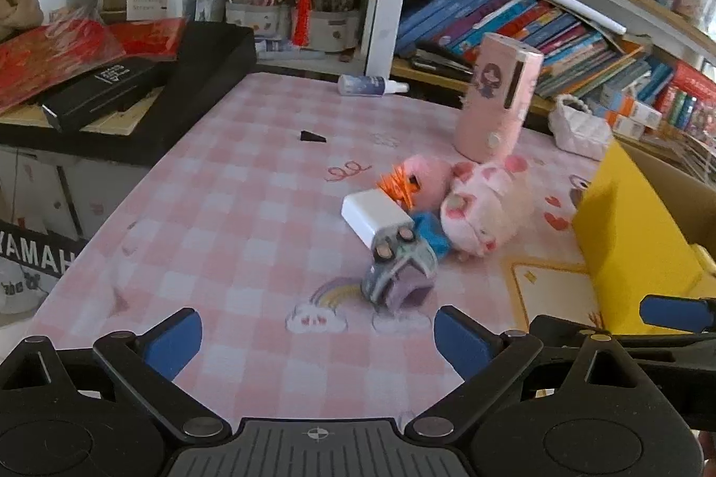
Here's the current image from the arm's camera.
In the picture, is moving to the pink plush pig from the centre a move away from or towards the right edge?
towards
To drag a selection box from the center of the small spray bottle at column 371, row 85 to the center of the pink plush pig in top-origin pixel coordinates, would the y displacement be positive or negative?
positive
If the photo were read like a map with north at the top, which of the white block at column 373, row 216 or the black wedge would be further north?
the black wedge
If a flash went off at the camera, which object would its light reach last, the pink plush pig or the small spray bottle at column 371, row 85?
the small spray bottle
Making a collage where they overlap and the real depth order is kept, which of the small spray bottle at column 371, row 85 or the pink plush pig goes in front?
the pink plush pig
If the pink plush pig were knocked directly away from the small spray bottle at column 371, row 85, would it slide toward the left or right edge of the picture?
right
